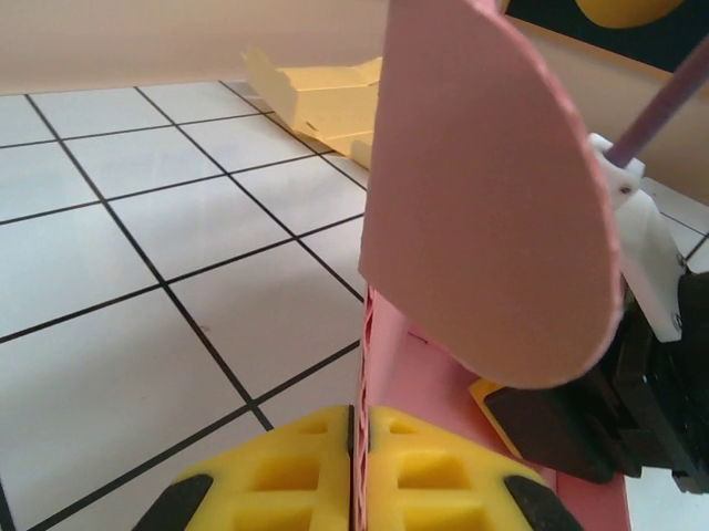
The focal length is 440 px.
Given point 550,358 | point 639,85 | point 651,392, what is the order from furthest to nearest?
1. point 639,85
2. point 651,392
3. point 550,358

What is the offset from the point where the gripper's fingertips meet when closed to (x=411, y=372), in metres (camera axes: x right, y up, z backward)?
(0.029, -0.019, -0.128)

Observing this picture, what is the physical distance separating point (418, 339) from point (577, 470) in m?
0.094

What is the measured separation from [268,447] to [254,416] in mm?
152

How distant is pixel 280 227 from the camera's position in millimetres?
333

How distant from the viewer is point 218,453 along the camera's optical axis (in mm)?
197

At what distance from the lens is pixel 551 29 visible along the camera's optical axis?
2.156 ft

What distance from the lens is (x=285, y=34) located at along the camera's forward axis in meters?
0.597

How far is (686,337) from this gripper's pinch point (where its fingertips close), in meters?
0.131

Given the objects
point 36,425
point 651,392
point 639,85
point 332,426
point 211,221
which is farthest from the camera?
point 639,85

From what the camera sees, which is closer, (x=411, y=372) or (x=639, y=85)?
(x=411, y=372)

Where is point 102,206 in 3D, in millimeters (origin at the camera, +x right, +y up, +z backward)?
(-178, 44, -310)

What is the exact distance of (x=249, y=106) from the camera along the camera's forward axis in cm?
49.0

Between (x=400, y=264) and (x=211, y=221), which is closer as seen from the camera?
(x=400, y=264)

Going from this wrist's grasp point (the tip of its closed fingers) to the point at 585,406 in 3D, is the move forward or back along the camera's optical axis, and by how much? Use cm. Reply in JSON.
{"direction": "forward", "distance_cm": 8.0}

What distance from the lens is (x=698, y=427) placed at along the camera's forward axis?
0.154 metres

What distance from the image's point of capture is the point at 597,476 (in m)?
0.179

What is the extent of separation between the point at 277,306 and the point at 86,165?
8.20 inches

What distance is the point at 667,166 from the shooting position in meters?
0.598

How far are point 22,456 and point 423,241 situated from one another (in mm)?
206

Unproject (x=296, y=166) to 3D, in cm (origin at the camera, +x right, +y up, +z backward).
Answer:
(-5.2, 9.5, -40.8)

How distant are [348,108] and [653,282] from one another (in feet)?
1.430

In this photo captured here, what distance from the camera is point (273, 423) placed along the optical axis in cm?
21.3

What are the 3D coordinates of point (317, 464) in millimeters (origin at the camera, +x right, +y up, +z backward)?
(-5, -31, -68)

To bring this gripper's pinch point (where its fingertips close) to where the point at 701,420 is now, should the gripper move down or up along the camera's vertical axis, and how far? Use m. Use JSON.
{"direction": "down", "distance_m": 0.021}

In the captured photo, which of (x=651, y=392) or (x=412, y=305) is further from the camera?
(x=651, y=392)

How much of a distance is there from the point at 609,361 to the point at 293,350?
15.7 centimetres
